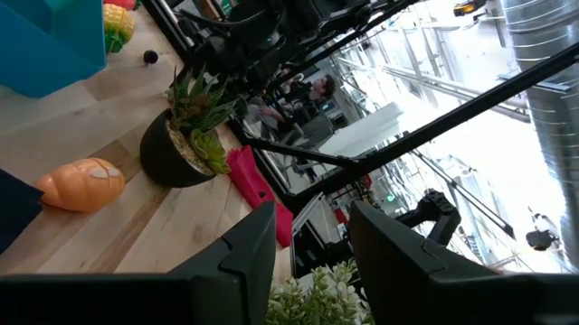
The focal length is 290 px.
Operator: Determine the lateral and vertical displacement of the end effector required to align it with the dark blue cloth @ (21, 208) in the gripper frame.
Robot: 19.2 centimeters to the left and 3.9 centimeters down
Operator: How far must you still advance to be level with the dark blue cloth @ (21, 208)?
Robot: Approximately 7.6 centimeters
